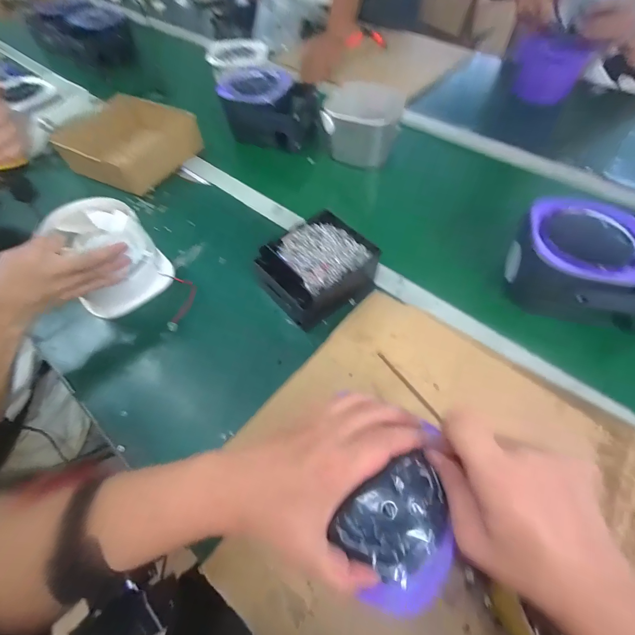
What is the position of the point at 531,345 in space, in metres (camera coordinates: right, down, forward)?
(0.477, 0.063, 0.753)

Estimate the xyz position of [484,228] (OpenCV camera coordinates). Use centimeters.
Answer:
(40.9, -21.7, 82.5)

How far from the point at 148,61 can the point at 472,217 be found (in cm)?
103.5

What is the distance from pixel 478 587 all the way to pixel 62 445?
25.70 inches

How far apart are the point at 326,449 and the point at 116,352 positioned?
380mm

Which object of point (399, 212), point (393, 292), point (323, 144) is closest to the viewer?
point (393, 292)

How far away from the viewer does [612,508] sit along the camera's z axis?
337mm

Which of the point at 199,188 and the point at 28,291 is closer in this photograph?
the point at 28,291

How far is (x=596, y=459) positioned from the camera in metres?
0.358

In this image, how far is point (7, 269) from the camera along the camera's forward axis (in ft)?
1.277

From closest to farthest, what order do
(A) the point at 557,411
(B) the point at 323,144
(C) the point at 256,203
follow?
(A) the point at 557,411 → (C) the point at 256,203 → (B) the point at 323,144

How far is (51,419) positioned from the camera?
578 millimetres

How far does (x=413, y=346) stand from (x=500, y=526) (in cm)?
24.2

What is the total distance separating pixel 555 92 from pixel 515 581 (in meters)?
1.043

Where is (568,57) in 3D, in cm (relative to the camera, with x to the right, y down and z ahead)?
(57.1, -59.1, 76.7)

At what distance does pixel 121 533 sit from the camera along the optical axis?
0.765ft

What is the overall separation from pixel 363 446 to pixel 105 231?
480mm

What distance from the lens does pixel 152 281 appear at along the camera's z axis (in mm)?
528

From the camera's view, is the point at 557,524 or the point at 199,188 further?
the point at 199,188

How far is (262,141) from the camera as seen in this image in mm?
743

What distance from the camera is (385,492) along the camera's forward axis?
25.7 centimetres

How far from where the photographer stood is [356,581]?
23.7 centimetres

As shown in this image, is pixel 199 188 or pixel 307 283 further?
pixel 199 188
